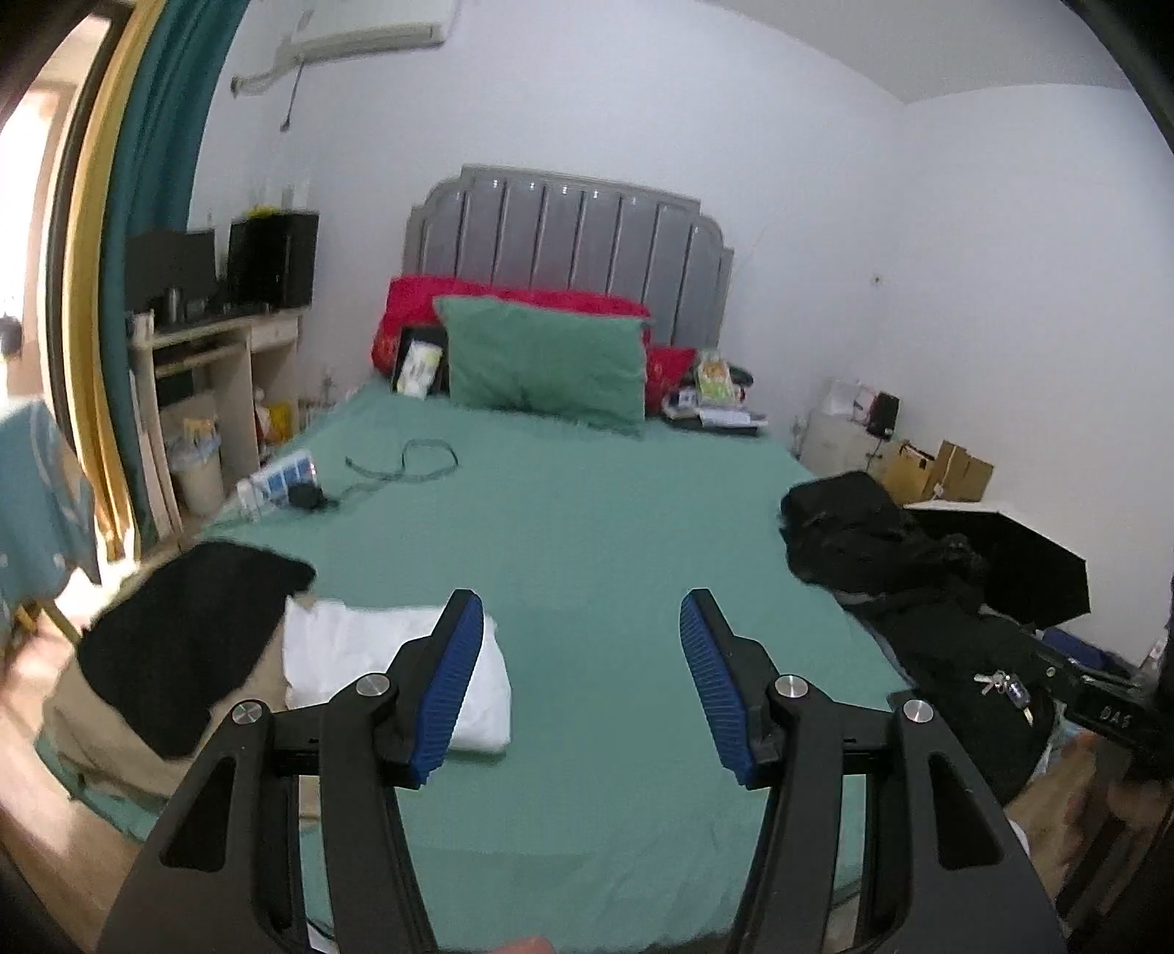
### If an object sitting exactly at the photo's centre swapped places with the black garment at (221,627), which way would the black garment at (221,627) move, right or left?
Right

### Would cropping away the right half of the photo leave the part of the white garment at (336,643) in it?
Yes

